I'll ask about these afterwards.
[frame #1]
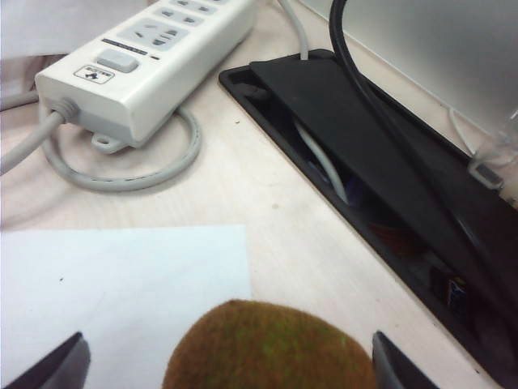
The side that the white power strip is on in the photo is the left.
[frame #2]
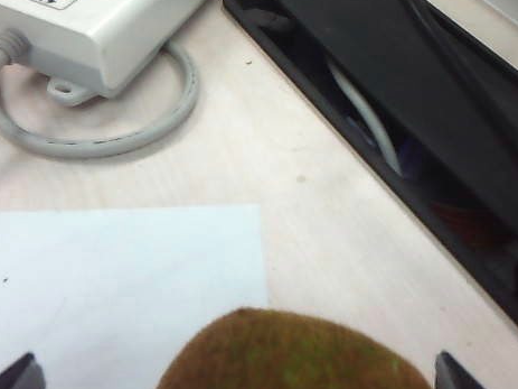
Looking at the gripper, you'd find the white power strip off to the left in this shot.
